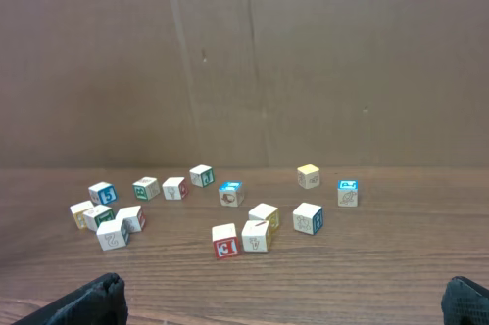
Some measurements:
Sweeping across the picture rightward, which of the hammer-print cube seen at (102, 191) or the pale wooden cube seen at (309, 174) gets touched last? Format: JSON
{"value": "the pale wooden cube"}

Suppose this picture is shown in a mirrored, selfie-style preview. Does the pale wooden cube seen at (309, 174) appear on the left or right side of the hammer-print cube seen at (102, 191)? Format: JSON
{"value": "left"}

